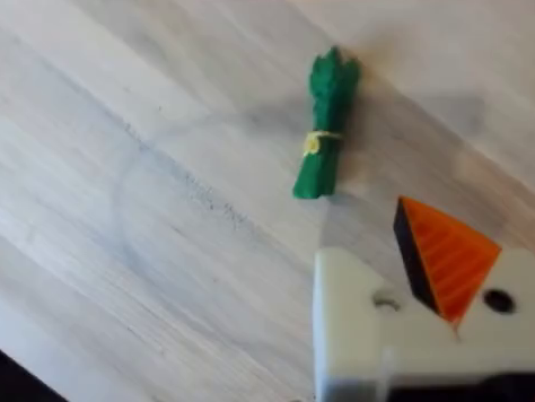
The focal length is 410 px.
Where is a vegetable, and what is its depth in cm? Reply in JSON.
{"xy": [324, 124], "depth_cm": 28.9}
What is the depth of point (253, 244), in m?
0.323
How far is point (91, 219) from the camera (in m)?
0.335
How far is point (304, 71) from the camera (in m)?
0.308
